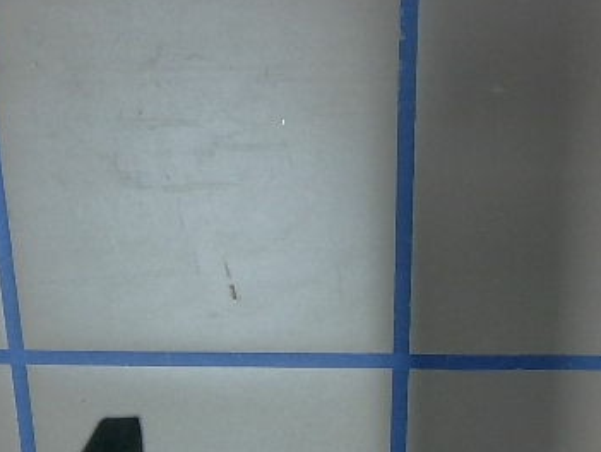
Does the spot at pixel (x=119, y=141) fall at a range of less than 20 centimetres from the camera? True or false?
False
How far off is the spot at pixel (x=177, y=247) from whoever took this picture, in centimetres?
48.3 centimetres
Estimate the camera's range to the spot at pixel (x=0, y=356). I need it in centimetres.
51.3 centimetres
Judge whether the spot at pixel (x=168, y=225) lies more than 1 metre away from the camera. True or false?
False
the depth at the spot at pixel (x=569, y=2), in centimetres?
42.7 centimetres
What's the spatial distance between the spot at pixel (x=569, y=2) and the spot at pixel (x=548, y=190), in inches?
4.1 inches
